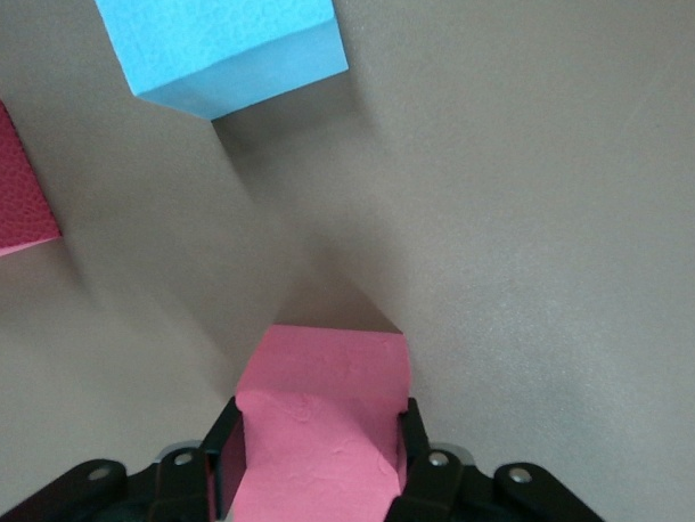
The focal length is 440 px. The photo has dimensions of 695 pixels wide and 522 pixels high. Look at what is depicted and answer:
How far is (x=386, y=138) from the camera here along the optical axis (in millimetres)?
177

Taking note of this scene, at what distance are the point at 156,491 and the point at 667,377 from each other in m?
0.207

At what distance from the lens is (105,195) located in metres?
0.187

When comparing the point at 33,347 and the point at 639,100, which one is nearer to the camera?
the point at 639,100

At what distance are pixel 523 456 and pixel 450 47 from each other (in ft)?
0.596

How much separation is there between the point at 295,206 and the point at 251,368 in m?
0.070

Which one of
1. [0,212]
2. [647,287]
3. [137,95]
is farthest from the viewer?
[647,287]

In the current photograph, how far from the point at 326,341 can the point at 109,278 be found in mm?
103

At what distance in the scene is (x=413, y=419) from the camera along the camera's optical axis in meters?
0.140

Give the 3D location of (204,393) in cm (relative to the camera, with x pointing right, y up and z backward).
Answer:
(-6.7, -6.2, -20.4)

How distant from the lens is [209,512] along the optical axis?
8.7 cm

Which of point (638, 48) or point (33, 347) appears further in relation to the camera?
point (33, 347)

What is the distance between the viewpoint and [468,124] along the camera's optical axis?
0.175 meters

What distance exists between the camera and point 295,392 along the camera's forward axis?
0.136 m

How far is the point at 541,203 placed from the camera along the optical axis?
179 millimetres

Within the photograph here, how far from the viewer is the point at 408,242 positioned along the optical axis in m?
0.185

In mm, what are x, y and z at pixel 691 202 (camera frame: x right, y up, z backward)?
(139, 24, -176)
